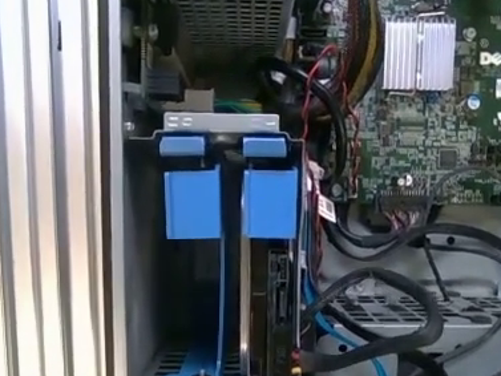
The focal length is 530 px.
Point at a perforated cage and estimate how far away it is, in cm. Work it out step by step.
Location: (234, 7)
Opposite edges: (178, 8), (291, 6)
Apparent size = √((291 - 178)² + (8 - 6)²) = 113 px
Physical size ≈ 4.9 cm
Depth = focal length · physical size / apparent size = 530 · 4.9 / 113 = 23.0 cm
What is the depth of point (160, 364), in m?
0.27
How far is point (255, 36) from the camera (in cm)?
26.4
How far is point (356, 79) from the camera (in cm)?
27.2
